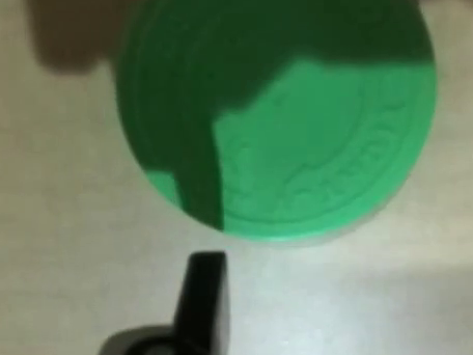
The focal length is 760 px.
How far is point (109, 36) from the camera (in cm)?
17.9
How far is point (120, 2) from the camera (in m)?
0.176
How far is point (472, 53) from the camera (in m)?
0.187
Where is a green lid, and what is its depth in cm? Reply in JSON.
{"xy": [277, 85], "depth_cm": 16.6}
